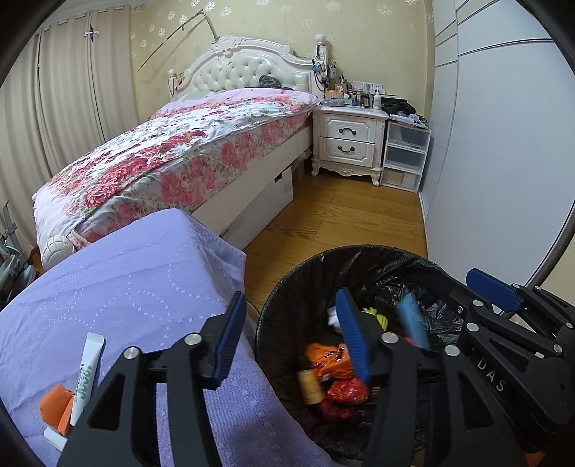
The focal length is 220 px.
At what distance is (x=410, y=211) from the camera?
4.306 ft

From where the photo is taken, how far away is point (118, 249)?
0.703ft

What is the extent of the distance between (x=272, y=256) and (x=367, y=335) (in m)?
1.006

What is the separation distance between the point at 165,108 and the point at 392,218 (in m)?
2.332

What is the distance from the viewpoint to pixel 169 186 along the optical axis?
1.785ft

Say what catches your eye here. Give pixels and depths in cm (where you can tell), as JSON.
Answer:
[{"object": "purple-covered counter", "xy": [126, 287], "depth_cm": 16.9}, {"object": "white tube", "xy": [86, 377]}]

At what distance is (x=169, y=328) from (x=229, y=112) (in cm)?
109.7

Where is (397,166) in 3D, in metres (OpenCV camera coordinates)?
(0.790, -0.556, 1.431)

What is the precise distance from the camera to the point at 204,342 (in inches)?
2.89

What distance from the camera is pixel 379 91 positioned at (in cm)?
139.1

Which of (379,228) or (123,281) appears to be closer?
(123,281)

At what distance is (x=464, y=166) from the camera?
2.087 feet

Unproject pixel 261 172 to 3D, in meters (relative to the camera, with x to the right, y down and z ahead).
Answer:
(-0.138, -0.332, 1.021)

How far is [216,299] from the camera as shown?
16.5cm

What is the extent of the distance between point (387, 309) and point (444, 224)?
2.599ft

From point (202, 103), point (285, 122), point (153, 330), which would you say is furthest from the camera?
point (202, 103)

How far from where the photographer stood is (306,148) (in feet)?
4.941

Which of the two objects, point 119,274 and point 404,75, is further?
point 404,75
